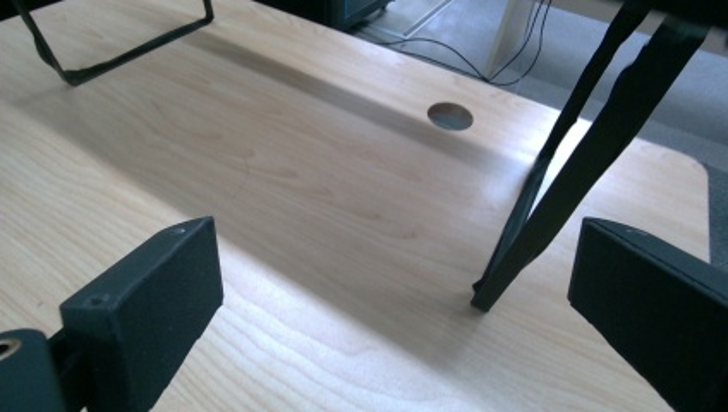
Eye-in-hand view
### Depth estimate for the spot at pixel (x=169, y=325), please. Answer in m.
0.070

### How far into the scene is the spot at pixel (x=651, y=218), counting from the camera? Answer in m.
0.314

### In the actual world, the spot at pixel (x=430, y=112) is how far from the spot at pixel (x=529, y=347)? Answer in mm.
242

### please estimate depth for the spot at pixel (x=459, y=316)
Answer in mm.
250

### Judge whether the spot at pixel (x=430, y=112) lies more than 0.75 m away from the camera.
nope

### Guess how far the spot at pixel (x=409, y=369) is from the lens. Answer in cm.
22.7

